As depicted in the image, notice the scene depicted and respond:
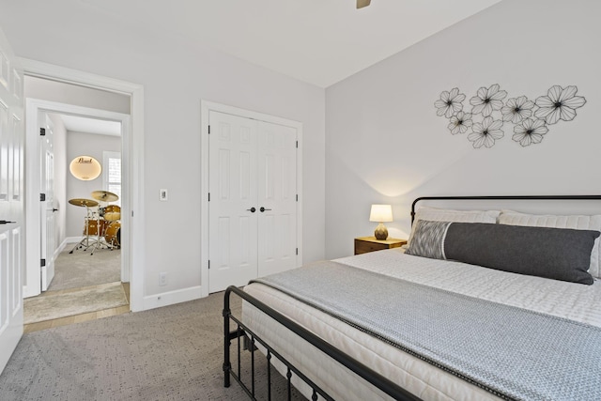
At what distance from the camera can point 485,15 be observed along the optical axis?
2.62m

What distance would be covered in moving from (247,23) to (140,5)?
919 mm

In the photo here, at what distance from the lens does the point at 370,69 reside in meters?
3.70

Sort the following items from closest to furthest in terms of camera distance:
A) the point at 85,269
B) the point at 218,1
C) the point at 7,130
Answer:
the point at 7,130, the point at 218,1, the point at 85,269

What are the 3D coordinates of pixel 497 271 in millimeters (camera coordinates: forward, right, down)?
(1886, 1268, 460)

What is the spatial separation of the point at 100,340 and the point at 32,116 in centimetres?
249

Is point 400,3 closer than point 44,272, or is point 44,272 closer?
point 400,3

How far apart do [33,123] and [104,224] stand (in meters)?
3.71

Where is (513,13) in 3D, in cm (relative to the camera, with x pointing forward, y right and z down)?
(246, 179, -157)

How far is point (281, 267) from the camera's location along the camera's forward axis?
3.92 m

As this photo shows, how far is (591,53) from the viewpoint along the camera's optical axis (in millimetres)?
2102

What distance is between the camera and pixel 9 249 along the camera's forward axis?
192 cm

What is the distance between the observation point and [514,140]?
246 cm

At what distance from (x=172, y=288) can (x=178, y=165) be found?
1258 millimetres

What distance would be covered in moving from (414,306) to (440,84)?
2.57 m

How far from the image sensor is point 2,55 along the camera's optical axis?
1798mm

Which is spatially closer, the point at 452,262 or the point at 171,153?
the point at 452,262

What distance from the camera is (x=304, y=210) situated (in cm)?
417

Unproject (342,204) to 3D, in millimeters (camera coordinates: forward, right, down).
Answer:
(4113, 587, 53)

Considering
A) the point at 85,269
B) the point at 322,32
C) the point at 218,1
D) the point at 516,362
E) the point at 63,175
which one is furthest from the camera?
the point at 63,175

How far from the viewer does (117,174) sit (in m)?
7.25

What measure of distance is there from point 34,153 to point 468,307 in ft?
13.4

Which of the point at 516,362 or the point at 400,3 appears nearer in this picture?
the point at 516,362
